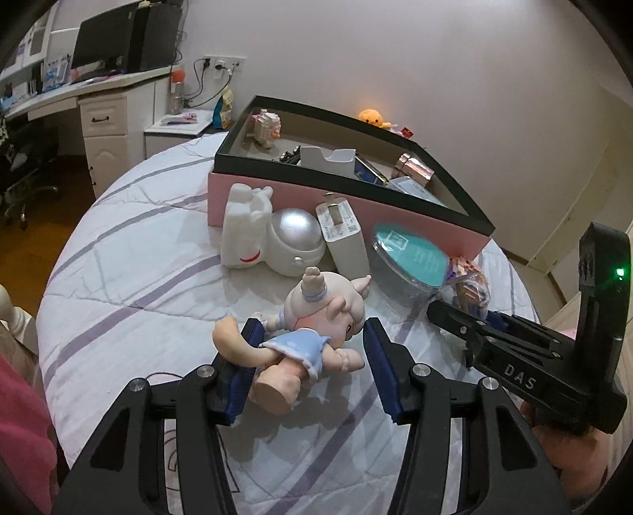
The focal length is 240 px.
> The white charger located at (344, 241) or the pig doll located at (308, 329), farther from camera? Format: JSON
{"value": "white charger"}
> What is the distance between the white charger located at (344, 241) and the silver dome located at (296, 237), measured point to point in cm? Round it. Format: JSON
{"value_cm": 3}
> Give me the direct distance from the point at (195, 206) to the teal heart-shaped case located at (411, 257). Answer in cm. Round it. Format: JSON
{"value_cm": 17}
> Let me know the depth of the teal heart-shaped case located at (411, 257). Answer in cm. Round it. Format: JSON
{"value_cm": 17}
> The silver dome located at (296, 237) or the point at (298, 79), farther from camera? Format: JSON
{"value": "point at (298, 79)"}
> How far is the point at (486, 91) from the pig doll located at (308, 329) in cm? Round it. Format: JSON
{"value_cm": 184}
